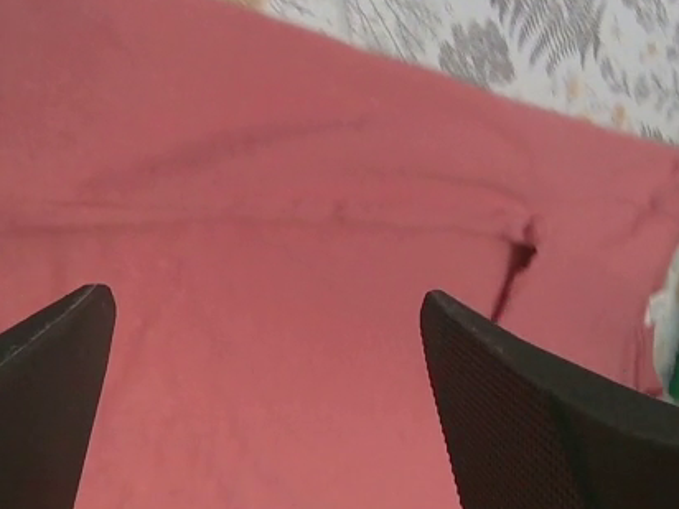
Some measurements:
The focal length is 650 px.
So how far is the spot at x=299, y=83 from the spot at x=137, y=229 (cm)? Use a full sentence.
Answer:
In the real scene, the spot at x=299, y=83 and the spot at x=137, y=229 are separated by 10.9 centimetres, point to point.
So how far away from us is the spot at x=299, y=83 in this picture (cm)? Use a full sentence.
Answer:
From where the picture was taken, the spot at x=299, y=83 is about 31.8 centimetres away.
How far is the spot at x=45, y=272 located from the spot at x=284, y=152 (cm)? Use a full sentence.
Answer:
The distance from the spot at x=45, y=272 to the spot at x=284, y=152 is 12.6 centimetres.
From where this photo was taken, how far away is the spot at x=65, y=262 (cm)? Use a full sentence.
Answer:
The spot at x=65, y=262 has a depth from the camera of 25.9 centimetres.
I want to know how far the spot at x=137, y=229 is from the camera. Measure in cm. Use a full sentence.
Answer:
The distance between the camera and the spot at x=137, y=229 comes out to 27.8 centimetres.
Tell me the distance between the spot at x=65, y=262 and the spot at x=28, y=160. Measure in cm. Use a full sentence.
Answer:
The spot at x=65, y=262 and the spot at x=28, y=160 are 4.6 centimetres apart.
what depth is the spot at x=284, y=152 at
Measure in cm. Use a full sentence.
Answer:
The spot at x=284, y=152 is at a depth of 31.6 centimetres.
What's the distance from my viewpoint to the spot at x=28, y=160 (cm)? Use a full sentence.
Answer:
The distance between the camera and the spot at x=28, y=160 comes out to 23.8 centimetres.
